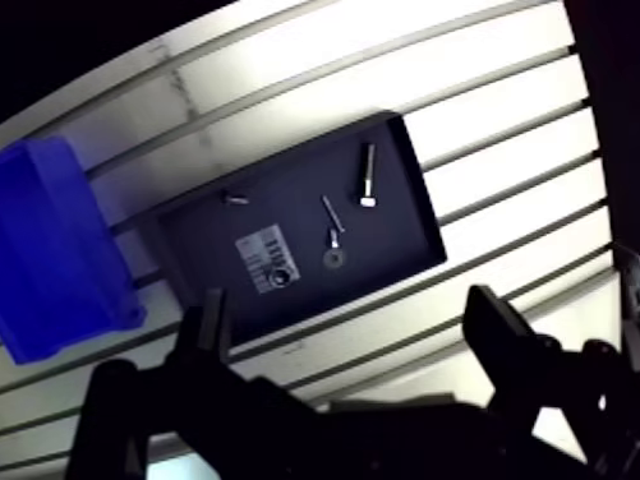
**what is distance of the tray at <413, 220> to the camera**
39.6 cm

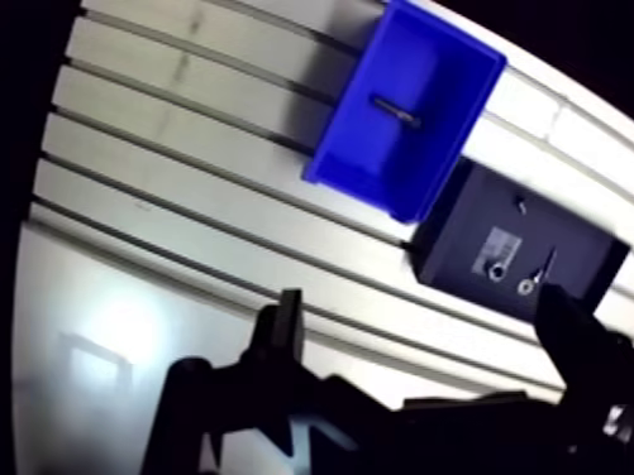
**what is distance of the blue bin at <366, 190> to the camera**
42.0 cm

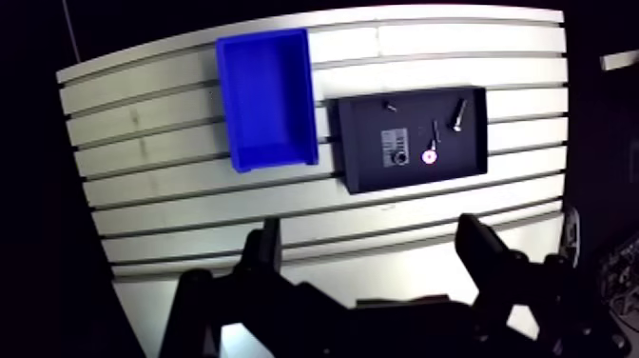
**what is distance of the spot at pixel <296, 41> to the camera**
42.1 cm

